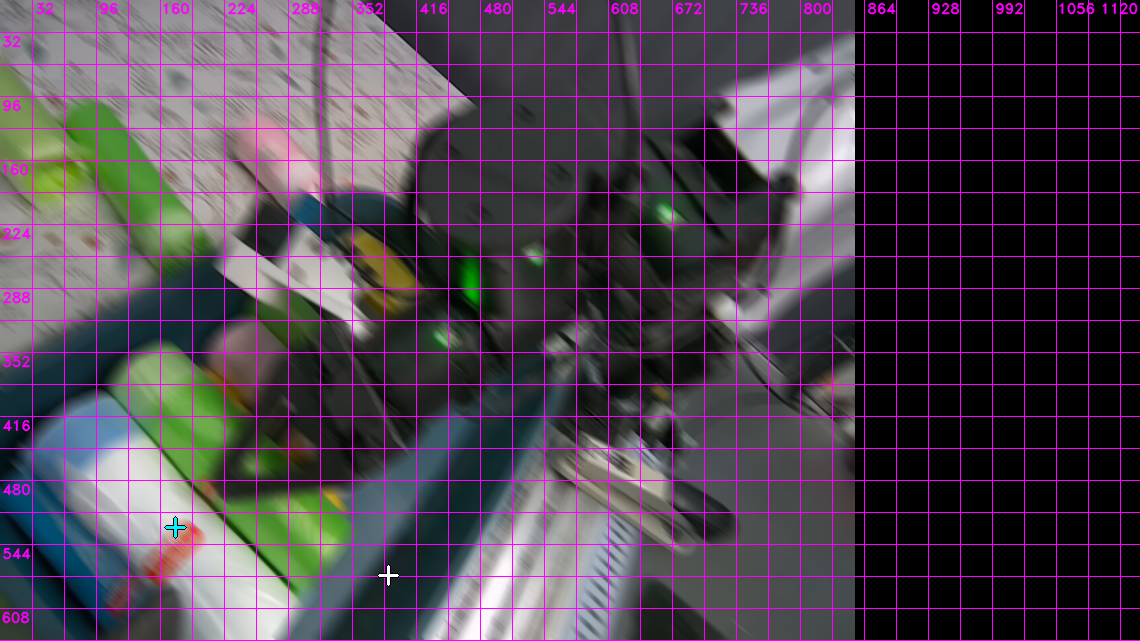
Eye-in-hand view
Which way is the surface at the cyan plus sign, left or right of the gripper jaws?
left
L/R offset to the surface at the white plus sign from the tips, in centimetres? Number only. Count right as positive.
-1.1
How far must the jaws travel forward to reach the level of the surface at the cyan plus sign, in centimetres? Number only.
9.2
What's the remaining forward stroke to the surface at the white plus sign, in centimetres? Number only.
15.3
